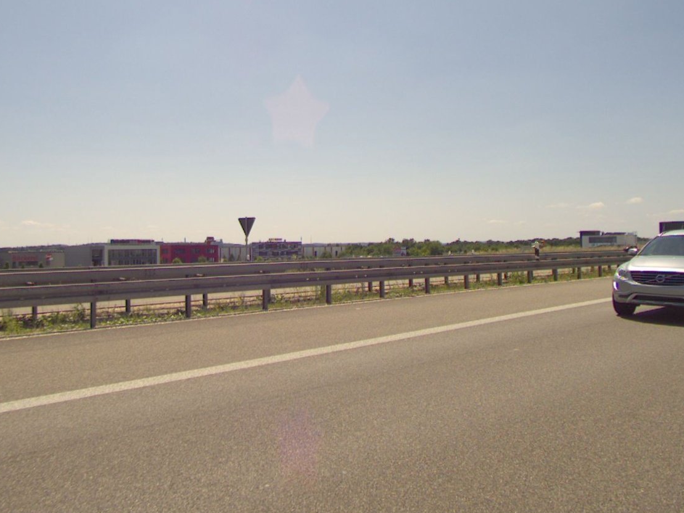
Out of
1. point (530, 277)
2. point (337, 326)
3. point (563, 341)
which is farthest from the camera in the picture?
point (530, 277)

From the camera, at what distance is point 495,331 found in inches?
392

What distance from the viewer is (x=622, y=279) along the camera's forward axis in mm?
12704

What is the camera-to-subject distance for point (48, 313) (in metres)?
11.6

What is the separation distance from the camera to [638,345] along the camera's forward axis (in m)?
8.93

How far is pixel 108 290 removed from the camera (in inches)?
399

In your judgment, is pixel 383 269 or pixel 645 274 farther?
pixel 383 269

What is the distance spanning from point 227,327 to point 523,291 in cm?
951

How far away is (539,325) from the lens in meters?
10.7

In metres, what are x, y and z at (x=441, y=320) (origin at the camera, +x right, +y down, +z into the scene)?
(1.69, 1.06, 11.08)

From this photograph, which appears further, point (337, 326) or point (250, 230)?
point (250, 230)

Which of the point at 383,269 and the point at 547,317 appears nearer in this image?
the point at 547,317

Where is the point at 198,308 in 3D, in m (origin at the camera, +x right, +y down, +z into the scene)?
(-3.18, 1.11, 13.33)

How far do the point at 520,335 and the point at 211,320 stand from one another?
4.95 m

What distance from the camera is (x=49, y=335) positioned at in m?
8.61

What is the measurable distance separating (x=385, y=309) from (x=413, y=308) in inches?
22.6

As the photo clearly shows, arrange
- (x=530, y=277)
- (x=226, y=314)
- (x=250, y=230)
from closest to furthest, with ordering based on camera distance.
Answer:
(x=226, y=314), (x=530, y=277), (x=250, y=230)

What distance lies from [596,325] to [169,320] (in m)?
7.05

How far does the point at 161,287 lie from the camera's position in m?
10.9

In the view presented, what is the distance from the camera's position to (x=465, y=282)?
2076 cm

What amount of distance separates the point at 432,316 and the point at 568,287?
8.30 meters

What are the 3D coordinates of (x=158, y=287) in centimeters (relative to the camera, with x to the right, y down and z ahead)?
(-335, 55, 1087)

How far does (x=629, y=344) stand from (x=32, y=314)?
10.2 metres
